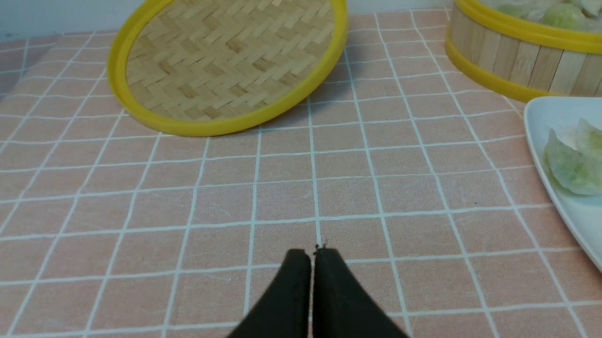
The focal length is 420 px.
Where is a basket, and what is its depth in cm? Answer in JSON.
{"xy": [532, 60], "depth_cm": 38.5}
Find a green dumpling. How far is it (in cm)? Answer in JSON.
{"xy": [575, 169], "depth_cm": 29.9}
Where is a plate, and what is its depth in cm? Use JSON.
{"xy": [552, 111], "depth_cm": 36.2}
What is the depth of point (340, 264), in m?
0.105
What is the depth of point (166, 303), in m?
0.267
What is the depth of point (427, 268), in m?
0.276
